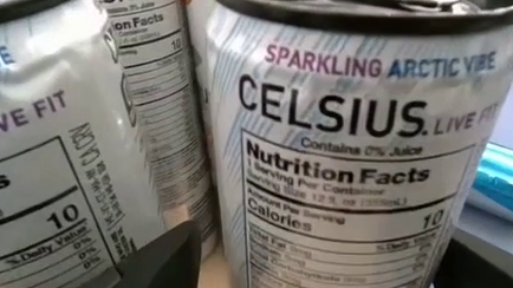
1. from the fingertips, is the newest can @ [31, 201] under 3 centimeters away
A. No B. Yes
A
